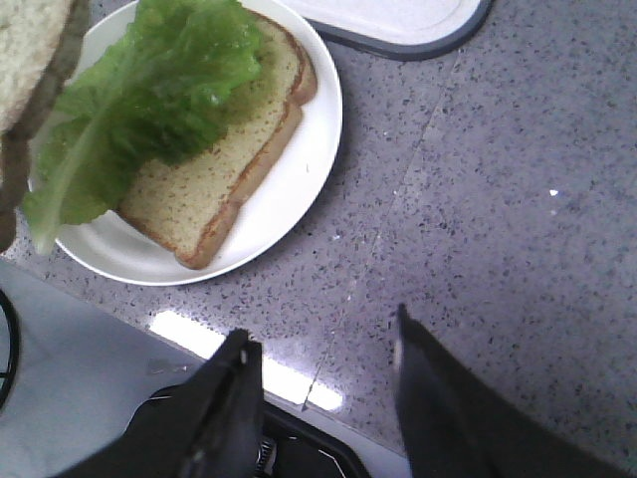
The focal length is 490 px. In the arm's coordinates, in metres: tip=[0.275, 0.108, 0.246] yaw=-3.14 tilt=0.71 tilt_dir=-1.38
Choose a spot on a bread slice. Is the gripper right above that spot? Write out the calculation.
Bread slice: pixel (184, 206)
Spot straight below the gripper: (370, 381)
Error right in the image ~ -0.091 m
Error up in the image ~ 0.089 m
Image right, in the arm's axes = (cos(yaw), sin(yaw)) = (cos(-3.14), sin(-3.14)) = (-1.000, -0.002)
Image up, in the arm's axes = (-sin(yaw), cos(yaw)) = (0.002, -1.000)
Move = error right * image right + error up * image up = -0.091 * (-1.000, -0.002) + 0.089 * (0.002, -1.000) = (0.091, -0.089) m
Goal = tip + move = (0.275, 0.108) + (0.091, -0.089) = (0.366, 0.019) m
Length of the move = sqrt(0.091**2 + (-0.089)**2) = 0.127 m
Lined up (within 0.02 m)? 0.127 >= 0.02, so no
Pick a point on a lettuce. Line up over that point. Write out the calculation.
Lettuce: pixel (149, 102)
Spot straight below the gripper: (370, 381)
Error right in the image ~ -0.104 m
Error up in the image ~ 0.140 m
Image right, in the arm's axes = (cos(yaw), sin(yaw)) = (cos(-3.14), sin(-3.14)) = (-1.000, -0.002)
Image up, in the arm's axes = (-sin(yaw), cos(yaw)) = (0.002, -1.000)
Move = error right * image right + error up * image up = -0.104 * (-1.000, -0.002) + 0.140 * (0.002, -1.000) = (0.104, -0.140) m
Goal = tip + move = (0.275, 0.108) + (0.104, -0.140) = (0.379, -0.032) m
Length of the move = sqrt(0.104**2 + (-0.140)**2) = 0.174 m
Lined up to begin with (within 0.02 m)? 0.174 >= 0.02, so no
